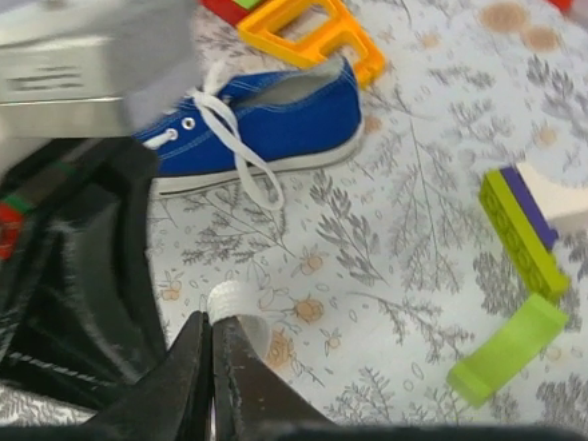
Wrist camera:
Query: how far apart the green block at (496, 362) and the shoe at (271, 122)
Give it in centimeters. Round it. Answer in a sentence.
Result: The distance from the green block at (496, 362) to the shoe at (271, 122) is 23 cm.
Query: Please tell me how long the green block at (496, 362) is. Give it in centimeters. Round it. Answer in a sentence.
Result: The length of the green block at (496, 362) is about 8 cm.
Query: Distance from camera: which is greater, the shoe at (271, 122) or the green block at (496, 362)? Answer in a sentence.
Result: Measured from the camera, the farther of the shoe at (271, 122) and the green block at (496, 362) is the shoe.
